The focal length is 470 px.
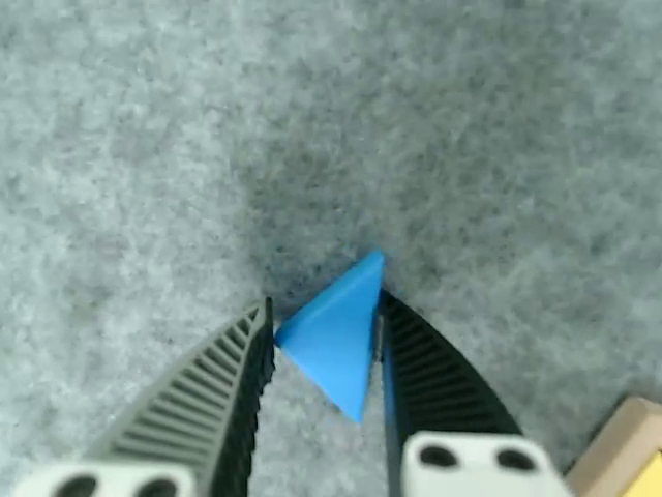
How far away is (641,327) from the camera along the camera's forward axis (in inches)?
4.92

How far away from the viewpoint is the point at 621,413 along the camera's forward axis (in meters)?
0.13

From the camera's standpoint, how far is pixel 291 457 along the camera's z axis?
13.9 cm

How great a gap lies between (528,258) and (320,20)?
76 mm

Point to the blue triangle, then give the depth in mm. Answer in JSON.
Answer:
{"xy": [337, 338], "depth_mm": 118}

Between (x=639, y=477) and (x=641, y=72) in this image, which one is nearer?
(x=641, y=72)

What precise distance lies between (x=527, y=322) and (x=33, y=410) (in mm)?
141

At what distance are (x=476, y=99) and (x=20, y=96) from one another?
4.08 inches

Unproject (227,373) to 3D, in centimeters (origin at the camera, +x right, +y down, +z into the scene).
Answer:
(-2.1, 2.5, 9.5)

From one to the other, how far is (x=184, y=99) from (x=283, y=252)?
4.2 cm

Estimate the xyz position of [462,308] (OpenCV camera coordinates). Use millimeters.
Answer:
(35, 15, 123)

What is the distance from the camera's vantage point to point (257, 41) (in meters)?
0.10

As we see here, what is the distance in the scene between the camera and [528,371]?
129mm

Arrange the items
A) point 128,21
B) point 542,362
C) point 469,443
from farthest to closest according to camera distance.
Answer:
point 542,362 > point 128,21 > point 469,443

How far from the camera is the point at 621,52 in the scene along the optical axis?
0.339 feet

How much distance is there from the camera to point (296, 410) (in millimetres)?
133

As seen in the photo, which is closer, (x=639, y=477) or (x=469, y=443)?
(x=469, y=443)

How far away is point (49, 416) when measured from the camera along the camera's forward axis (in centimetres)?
13.5
